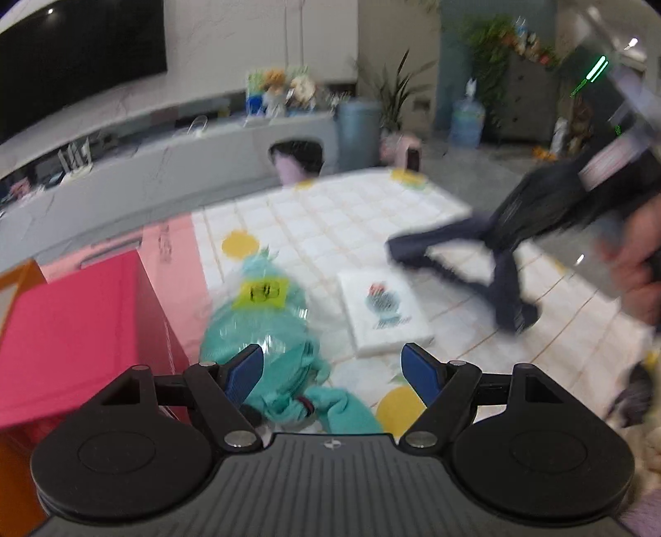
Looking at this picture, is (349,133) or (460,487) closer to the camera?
(460,487)

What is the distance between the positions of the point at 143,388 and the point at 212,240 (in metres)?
0.333

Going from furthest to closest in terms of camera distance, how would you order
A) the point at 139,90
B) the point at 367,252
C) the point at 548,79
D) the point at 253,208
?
1. the point at 548,79
2. the point at 139,90
3. the point at 253,208
4. the point at 367,252

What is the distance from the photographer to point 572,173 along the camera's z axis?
0.380 ft

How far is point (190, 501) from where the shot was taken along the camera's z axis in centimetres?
4.1

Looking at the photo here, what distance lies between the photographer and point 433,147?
208.6 centimetres

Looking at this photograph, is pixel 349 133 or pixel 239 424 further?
pixel 349 133

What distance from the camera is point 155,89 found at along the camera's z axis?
4.022 ft

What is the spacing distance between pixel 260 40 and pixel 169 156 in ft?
2.718

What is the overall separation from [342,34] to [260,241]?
72.12 inches

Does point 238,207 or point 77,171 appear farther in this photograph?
point 77,171

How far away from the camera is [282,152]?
1.266 meters

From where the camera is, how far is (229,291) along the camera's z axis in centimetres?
31.2

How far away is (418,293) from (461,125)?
7.688 ft

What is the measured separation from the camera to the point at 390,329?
259mm

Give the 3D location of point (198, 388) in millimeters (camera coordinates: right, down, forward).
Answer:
(-40, 34, 82)

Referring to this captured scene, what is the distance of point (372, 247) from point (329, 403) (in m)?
0.216

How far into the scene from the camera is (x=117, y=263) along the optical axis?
0.540 feet

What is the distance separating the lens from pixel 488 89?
1986 millimetres

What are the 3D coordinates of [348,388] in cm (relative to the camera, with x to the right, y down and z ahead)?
(1.3, 8.6, 22.6)

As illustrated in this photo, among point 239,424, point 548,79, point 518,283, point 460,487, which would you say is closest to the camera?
point 460,487

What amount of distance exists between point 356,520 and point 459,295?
29.3cm

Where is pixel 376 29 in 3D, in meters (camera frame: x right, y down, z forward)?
(0.295, -1.621, 1.539)
